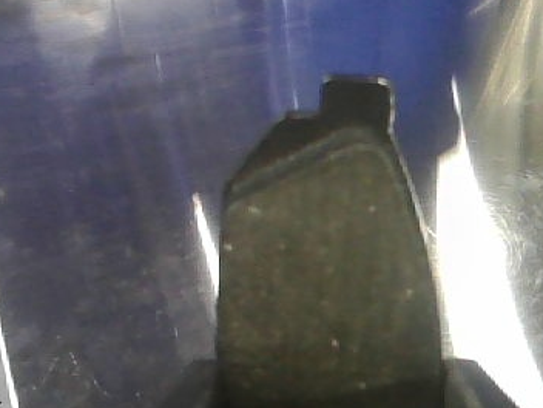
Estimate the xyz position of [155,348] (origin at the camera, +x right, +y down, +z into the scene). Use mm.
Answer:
(-50, 63, 336)

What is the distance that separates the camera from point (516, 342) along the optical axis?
1.153 feet

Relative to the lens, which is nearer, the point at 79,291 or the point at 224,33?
the point at 79,291

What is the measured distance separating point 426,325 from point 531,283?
29.4 centimetres

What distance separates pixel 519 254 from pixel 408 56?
16.7cm

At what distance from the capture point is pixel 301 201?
0.10 m

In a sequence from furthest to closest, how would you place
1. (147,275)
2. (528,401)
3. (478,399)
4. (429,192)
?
(429,192) > (147,275) > (528,401) > (478,399)

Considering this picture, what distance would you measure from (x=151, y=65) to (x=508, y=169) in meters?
0.22

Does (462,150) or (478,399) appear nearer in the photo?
(478,399)

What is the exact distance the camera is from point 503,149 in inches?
17.46

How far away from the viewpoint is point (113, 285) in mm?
355

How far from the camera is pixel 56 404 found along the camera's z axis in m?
0.32

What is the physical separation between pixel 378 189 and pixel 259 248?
1.8 cm

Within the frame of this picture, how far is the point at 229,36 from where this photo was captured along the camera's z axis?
1.595 feet

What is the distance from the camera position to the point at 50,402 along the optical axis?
1.040 feet

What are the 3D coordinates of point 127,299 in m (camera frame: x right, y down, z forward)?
(-0.065, 0.043, 0.351)

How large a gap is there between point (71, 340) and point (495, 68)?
32.0 cm

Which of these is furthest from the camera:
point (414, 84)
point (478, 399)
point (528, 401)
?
point (414, 84)

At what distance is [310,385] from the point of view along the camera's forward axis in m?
0.11

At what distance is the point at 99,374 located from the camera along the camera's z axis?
0.33 meters

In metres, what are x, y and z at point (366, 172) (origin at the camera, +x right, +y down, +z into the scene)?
(0.013, -0.004, 0.103)

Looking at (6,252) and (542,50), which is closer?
(6,252)
